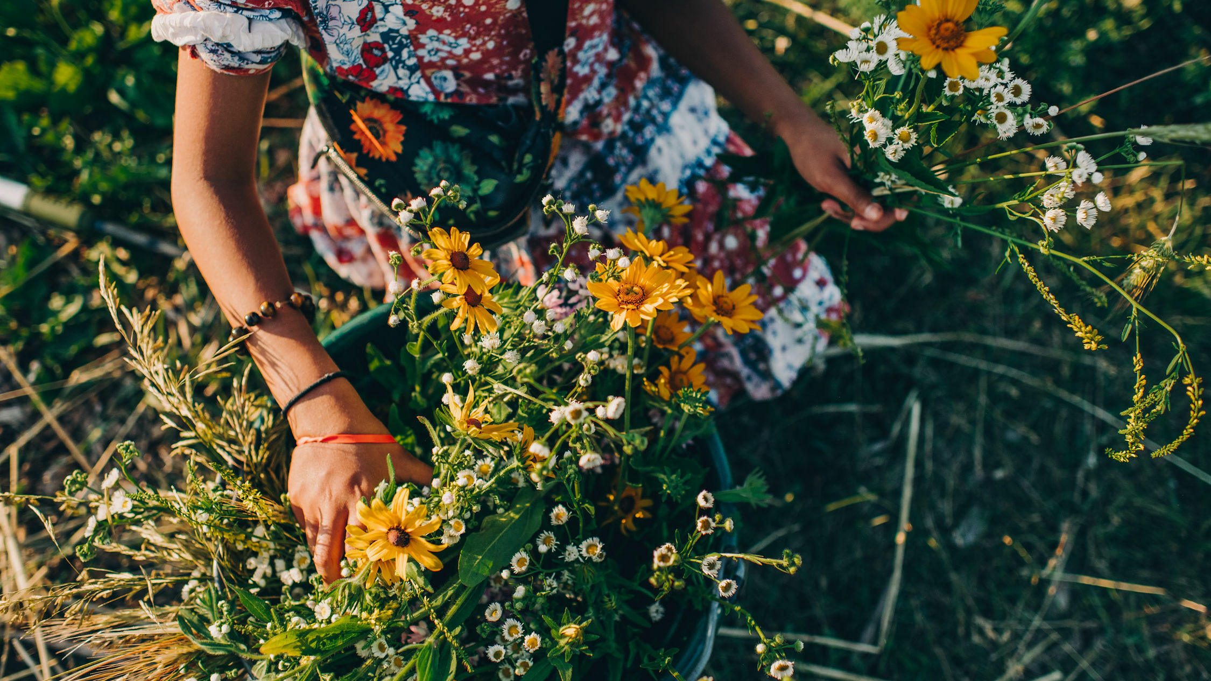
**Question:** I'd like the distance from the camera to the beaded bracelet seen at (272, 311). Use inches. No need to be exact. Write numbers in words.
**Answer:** twenty inches

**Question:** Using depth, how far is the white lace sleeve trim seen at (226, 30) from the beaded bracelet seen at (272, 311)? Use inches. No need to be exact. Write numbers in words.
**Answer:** seven inches

